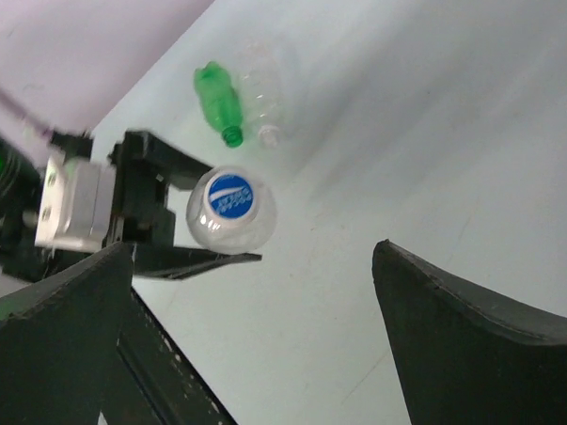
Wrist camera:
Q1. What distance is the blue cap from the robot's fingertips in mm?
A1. Approximately 71 millimeters

